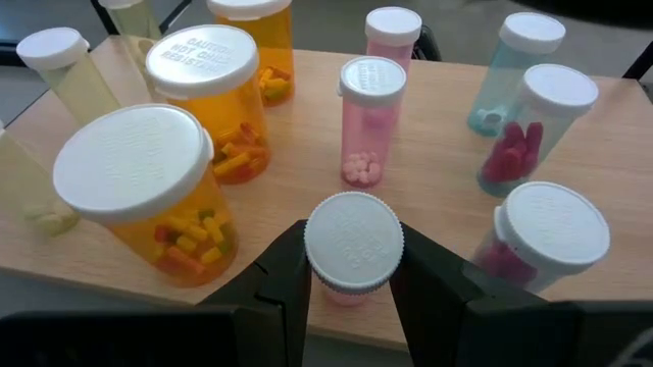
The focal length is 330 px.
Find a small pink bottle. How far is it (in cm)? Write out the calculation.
Position in the image: (353, 246)
Endpoints: (335, 195), (373, 290)
Size in the image = √((373 − 335)² + (290 − 195)²) = 102 px
True size ≈ 2.7 cm
Distance = focal length × true size ÷ size in the image = 330 × 2.7 ÷ 102 = 8.7 cm
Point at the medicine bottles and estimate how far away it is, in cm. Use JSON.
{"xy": [208, 97], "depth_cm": 12.9}
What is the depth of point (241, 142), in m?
0.16
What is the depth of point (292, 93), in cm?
22.1
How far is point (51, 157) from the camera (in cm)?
18.8
